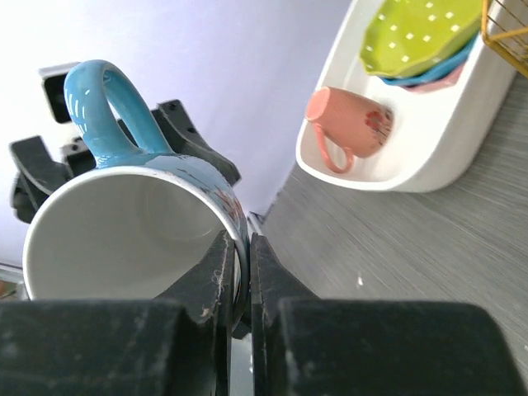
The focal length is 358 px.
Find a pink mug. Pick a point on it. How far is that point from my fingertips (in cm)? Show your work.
Where the fingertips would meet: at (242, 239), depth ≈ 14.9 cm
Pink mug: at (352, 124), depth ≈ 48.1 cm
Forward = object depth − fingertip depth = 48.1 − 14.9 = 33.2 cm
Right of the fingertips ≈ 14.1 cm
Down from the fingertips ≈ -11.8 cm
Distance = √(forward² + right² + down²) = √(33.2² + 14.1² + (-11.8)²) = 38.0 cm
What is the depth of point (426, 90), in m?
0.450
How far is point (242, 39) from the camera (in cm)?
68.1
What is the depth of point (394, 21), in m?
0.485
